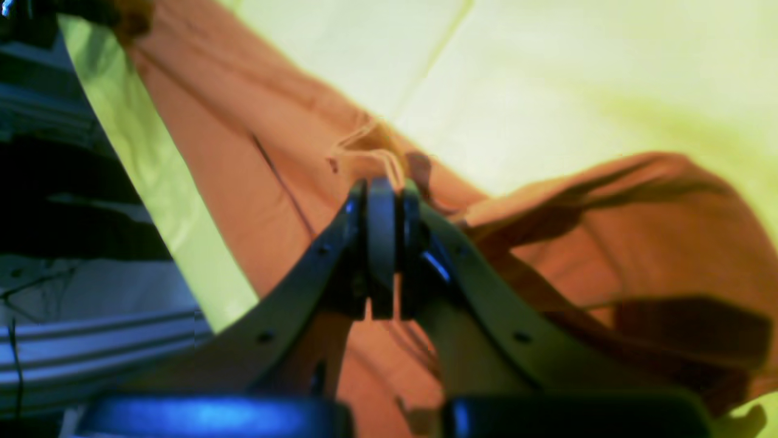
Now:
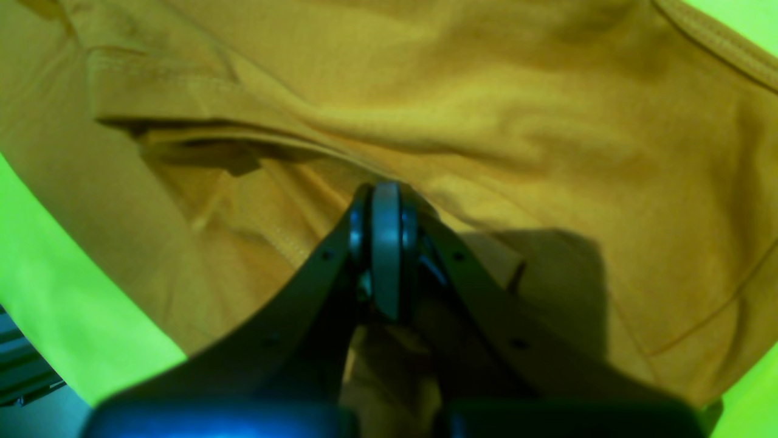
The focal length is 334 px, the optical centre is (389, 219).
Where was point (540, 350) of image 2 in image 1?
on the gripper
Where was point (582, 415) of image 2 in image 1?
on the gripper
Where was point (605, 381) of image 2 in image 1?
on the gripper
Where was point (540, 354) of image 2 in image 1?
on the gripper
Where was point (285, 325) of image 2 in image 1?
on the gripper
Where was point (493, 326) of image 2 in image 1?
on the gripper
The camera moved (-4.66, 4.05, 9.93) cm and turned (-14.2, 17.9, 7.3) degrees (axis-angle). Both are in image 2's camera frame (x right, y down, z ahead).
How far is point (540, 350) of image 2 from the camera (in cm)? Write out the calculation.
In image 1: it moves with the camera, so can't triangulate
Depth by eye ≈ 5.6 cm
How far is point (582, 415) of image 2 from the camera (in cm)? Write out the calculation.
In image 1: it moves with the camera, so can't triangulate
Depth by eye ≈ 3.6 cm
